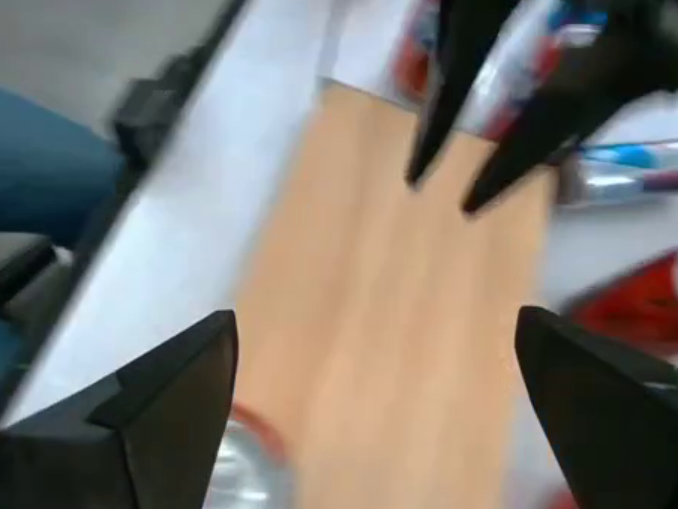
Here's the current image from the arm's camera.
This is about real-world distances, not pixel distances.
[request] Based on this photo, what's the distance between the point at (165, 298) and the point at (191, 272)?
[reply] I get 0.026 m.
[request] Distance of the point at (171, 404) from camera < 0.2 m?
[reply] yes
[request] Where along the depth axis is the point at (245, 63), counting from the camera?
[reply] Somewhere near 0.439 m.
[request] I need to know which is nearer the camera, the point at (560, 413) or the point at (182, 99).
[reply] The point at (560, 413) sits closer.
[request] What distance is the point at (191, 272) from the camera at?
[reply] 0.355 m or so.
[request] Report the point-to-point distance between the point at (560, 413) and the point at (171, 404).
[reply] It comes to 0.069 m.
